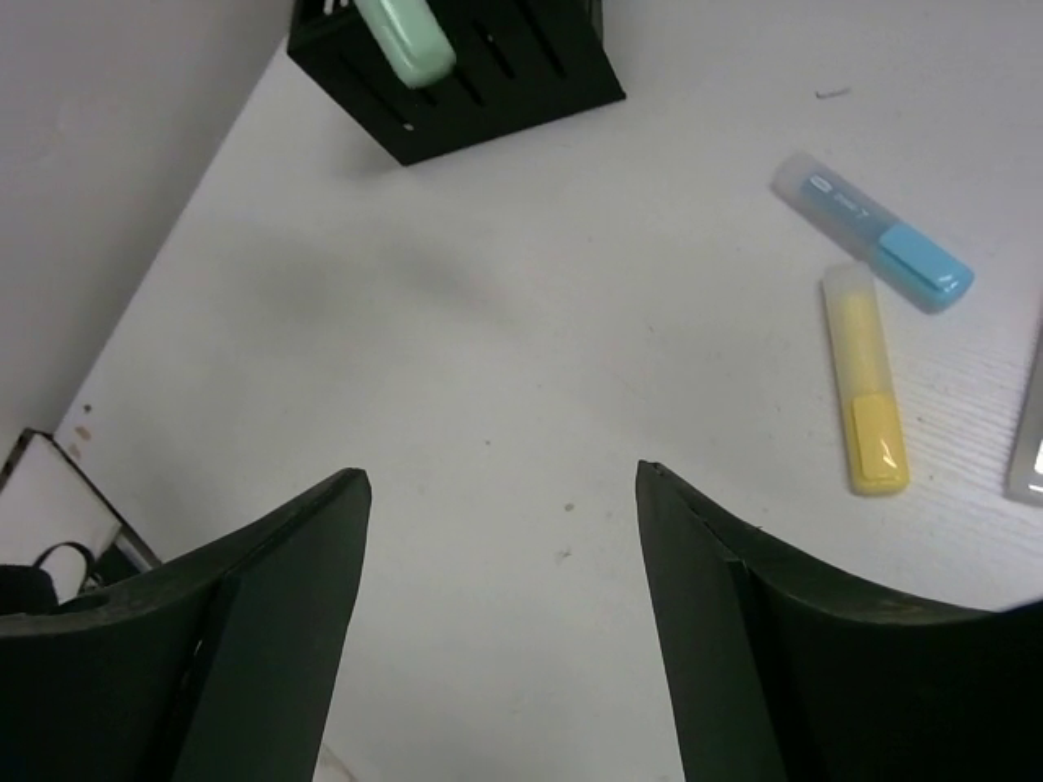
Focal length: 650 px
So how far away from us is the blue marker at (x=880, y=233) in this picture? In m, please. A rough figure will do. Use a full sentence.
The camera sees the blue marker at (x=880, y=233) at a depth of 0.32 m.
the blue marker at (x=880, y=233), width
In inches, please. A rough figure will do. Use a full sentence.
The blue marker at (x=880, y=233) measures 1 in across.
